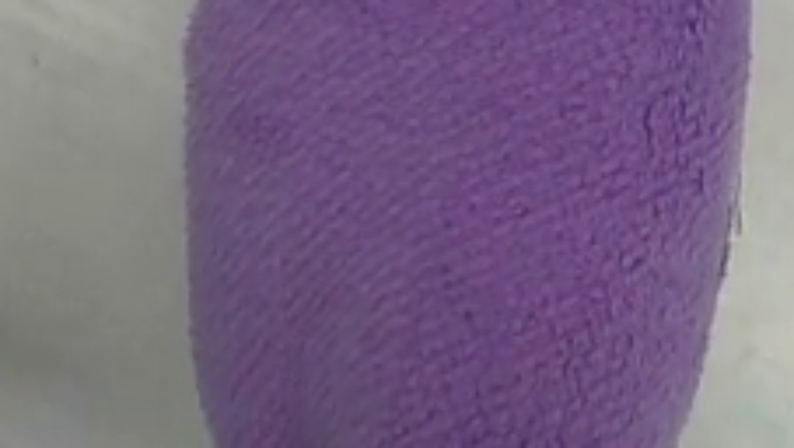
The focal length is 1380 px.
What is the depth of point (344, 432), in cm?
13.0
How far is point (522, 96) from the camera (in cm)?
12.8
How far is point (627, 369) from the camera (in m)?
0.130
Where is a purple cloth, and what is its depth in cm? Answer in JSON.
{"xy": [470, 36], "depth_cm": 12.8}
